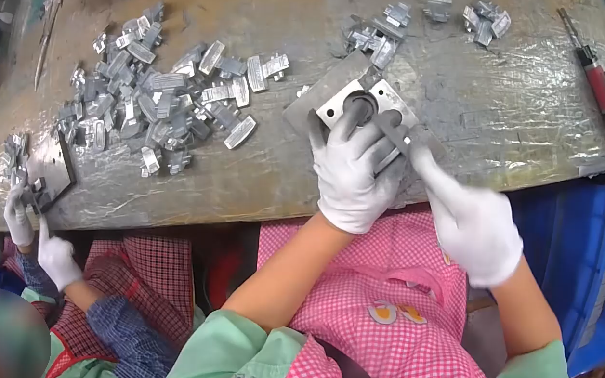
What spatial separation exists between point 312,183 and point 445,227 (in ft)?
0.578

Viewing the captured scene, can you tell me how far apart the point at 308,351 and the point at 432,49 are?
0.370m

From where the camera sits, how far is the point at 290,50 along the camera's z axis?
35.1 cm

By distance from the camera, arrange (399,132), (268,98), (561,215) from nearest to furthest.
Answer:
(399,132)
(268,98)
(561,215)

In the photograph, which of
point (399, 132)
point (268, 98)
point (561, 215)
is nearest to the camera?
point (399, 132)

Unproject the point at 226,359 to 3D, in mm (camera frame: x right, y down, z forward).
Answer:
(-76, 161, 241)

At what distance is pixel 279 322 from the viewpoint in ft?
1.119

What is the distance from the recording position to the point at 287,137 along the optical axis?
36.3 centimetres

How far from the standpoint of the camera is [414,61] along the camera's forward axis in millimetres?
328

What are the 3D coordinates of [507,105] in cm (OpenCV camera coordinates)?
(27.2, -11.1, 31.6)

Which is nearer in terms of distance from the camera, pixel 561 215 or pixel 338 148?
pixel 338 148

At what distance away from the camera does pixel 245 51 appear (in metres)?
0.359

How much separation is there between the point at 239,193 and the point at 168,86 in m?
0.171

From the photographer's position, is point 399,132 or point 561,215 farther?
point 561,215

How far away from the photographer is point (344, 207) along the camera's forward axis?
29.7cm

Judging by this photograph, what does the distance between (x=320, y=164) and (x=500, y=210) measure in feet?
0.631

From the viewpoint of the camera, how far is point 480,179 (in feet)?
1.116

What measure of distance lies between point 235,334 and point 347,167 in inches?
8.24

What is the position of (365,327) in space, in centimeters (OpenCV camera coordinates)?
(6.0, 13.9, 26.8)

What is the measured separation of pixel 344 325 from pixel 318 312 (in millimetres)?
69

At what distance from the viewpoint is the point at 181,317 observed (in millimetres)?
582

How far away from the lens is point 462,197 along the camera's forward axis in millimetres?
233

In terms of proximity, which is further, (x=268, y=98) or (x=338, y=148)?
(x=268, y=98)
